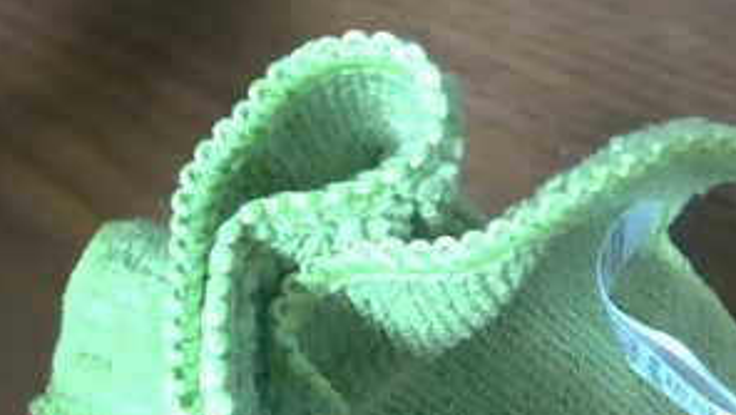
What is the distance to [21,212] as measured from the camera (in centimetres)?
22.9

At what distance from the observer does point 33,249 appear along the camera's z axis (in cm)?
22.4

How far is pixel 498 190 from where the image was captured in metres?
0.219

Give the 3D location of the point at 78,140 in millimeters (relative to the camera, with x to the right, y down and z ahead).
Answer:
(-88, -20, 237)

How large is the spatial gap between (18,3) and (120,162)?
76 millimetres

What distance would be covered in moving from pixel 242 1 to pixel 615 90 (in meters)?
0.112

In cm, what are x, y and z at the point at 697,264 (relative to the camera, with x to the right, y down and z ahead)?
(7.9, 1.4, 20.7)

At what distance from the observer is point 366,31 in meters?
0.243

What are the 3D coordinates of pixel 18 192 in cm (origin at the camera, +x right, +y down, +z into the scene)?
(-10.5, -0.5, 23.2)

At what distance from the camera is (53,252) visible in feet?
0.731

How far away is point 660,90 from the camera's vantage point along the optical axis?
0.743ft

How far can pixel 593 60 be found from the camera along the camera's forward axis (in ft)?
0.760

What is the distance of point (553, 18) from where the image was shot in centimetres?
23.8

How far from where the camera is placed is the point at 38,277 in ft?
0.724

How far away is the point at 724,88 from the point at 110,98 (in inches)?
6.78

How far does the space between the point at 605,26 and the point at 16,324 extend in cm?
18.5

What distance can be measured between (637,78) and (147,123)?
0.453 ft
